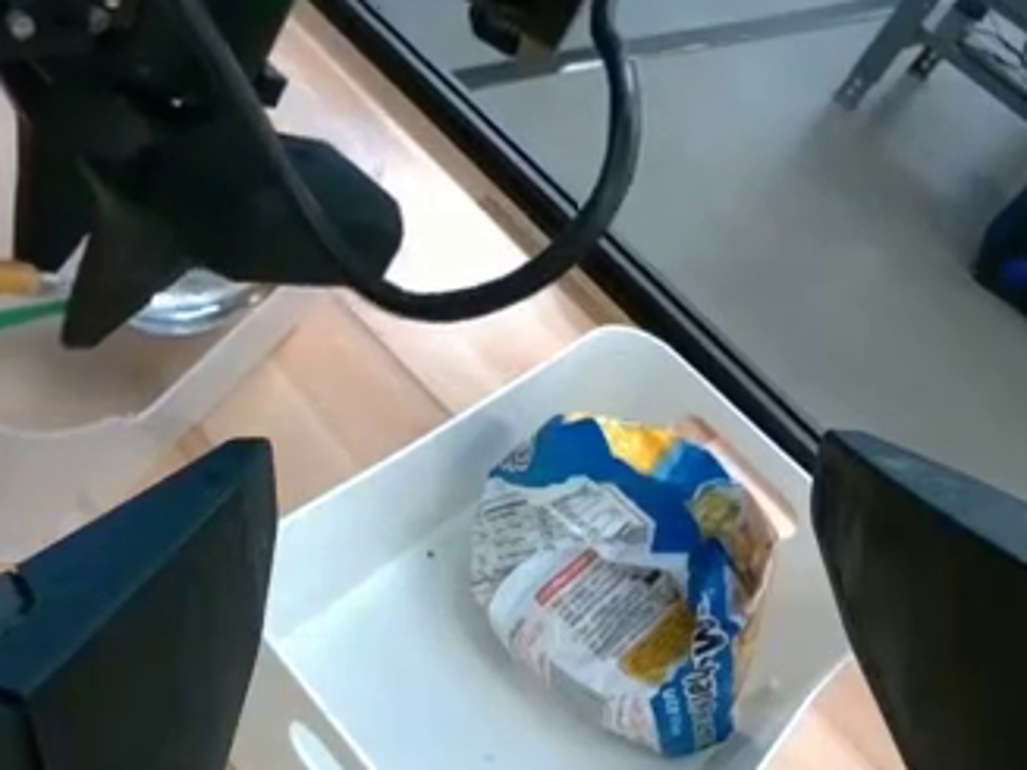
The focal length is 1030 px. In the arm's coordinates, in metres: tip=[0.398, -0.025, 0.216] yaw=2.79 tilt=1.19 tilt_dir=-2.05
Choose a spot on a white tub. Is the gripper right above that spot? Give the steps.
White tub: pixel (416, 721)
Spot straight below the gripper: below the picture
Error right in the picture ≈ 0.044 m
Error up in the picture ≈ 0.084 m
Picture right, in the arm's axes = (cos(yaw), sin(yaw)) = (cos(2.79), sin(2.79)) = (-0.939, 0.344)
Picture up, in the arm's axes = (-sin(yaw), cos(yaw)) = (-0.344, -0.939)
Move = error right × picture right + error up × picture up = 0.044 × (-0.939, 0.344) + 0.084 × (-0.344, -0.939) = (-0.070, -0.064) m
Target = tip + move = (0.398, -0.025) + (-0.070, -0.064) = (0.328, -0.089) m
Distance to move = √((-0.070)² + (-0.064)²) = 0.095 m
Lined up (within 0.02 m)? 0.095 ≥ 0.02, so no
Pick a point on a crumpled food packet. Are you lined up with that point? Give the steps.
Crumpled food packet: pixel (607, 583)
Spot straight below the gripper: below the picture
Error right in the picture ≈ 0.085 m
Error up in the picture ≈ 0.105 m
Picture right, in the arm's axes = (cos(yaw), sin(yaw)) = (cos(2.79), sin(2.79)) = (-0.939, 0.344)
Picture up, in the arm's axes = (-sin(yaw), cos(yaw)) = (-0.344, -0.939)
Move = error right × picture right + error up × picture up = 0.085 × (-0.939, 0.344) + 0.105 × (-0.344, -0.939) = (-0.116, -0.069) m
Target = tip + move = (0.398, -0.025) + (-0.116, -0.069) = (0.282, -0.094) m
Distance to move = √((-0.116)² + (-0.069)²) = 0.135 m
Lined up (within 0.02 m)? 0.135 ≥ 0.02, so no
